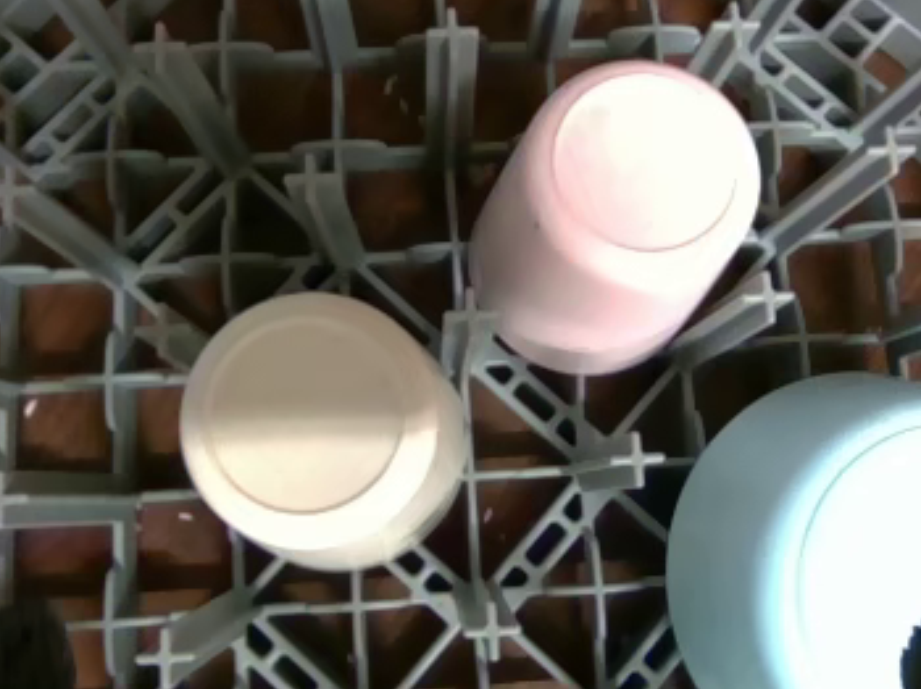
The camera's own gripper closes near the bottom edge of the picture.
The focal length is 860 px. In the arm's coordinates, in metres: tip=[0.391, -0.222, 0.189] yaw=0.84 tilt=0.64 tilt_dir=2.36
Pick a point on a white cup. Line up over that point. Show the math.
White cup: at (322, 437)
Spot straight below the gripper: (457, 583)
Gap right in the picture ≈ -0.031 m
Gap up in the picture ≈ 0.036 m
Picture right, in the arm's axes = (cos(yaw), sin(yaw)) = (cos(0.84), sin(0.84)) = (0.667, 0.745)
Picture up, in the arm's axes = (-sin(yaw), cos(yaw)) = (-0.745, 0.667)
Move = gap right × picture right + gap up × picture up = -0.031 × (0.667, 0.745) + 0.036 × (-0.745, 0.667) = (-0.047, 0.001) m
Goal = tip + move = (0.391, -0.222) + (-0.047, 0.001) = (0.344, -0.221) m
Length of the move = √((-0.047)² + 0.001²) = 0.047 m
Lined up before the move (within 0.02 m)? 0.047 ≥ 0.02, so no
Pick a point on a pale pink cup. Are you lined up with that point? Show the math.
Pale pink cup: at (622, 203)
Spot straight below the gripper: (457, 583)
Gap right in the picture ≈ 0.038 m
Gap up in the picture ≈ 0.091 m
Picture right, in the arm's axes = (cos(yaw), sin(yaw)) = (cos(0.84), sin(0.84)) = (0.667, 0.745)
Picture up, in the arm's axes = (-sin(yaw), cos(yaw)) = (-0.745, 0.667)
Move = gap right × picture right + gap up × picture up = 0.038 × (0.667, 0.745) + 0.091 × (-0.745, 0.667) = (-0.042, 0.089) m
Goal = tip + move = (0.391, -0.222) + (-0.042, 0.089) = (0.349, -0.133) m
Length of the move = √((-0.042)² + 0.089²) = 0.098 m
Lined up (within 0.02 m)? 0.098 ≥ 0.02, so no
